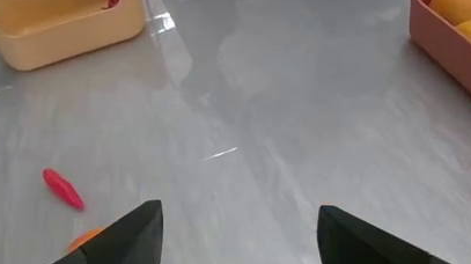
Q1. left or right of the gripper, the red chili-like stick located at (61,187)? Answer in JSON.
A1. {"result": "left"}

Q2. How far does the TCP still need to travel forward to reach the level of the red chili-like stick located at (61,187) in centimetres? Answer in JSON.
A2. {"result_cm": 19.3}

